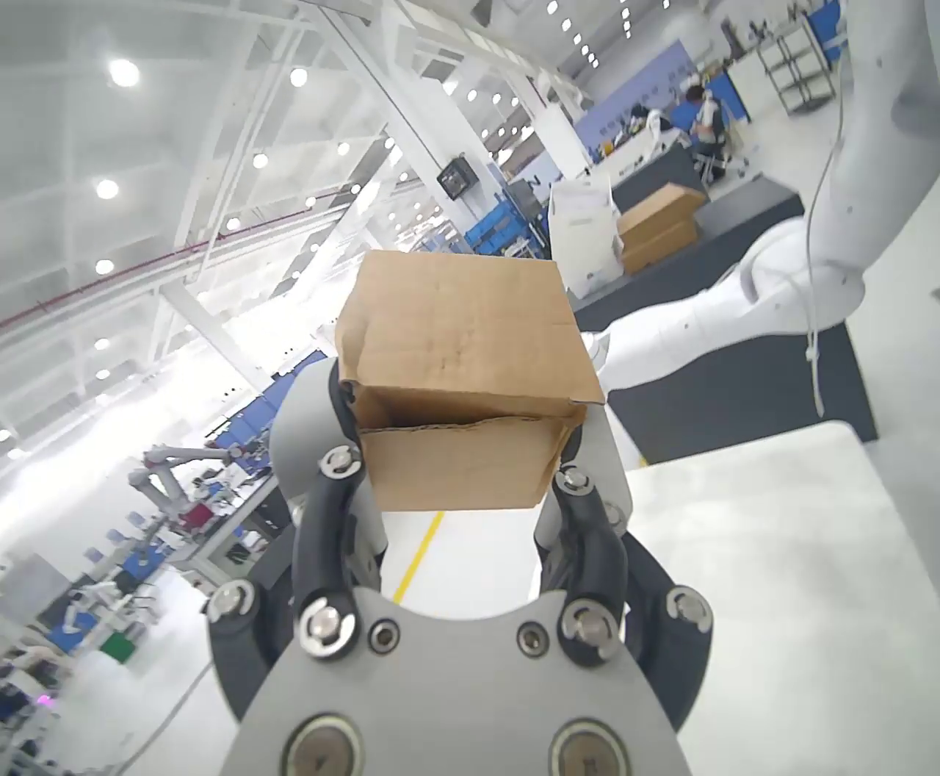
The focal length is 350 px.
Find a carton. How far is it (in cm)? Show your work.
Pixel: (457, 382)
Edges: (344, 381), (598, 381)
Apparent size = 598 - 344 = 254 px
Physical size: about 7.4 cm
Depth = focal length * physical size / apparent size = 350 * 7.4 / 254 = 10.2 cm
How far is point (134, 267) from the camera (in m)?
6.017
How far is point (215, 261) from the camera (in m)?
6.626
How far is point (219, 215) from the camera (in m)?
6.378
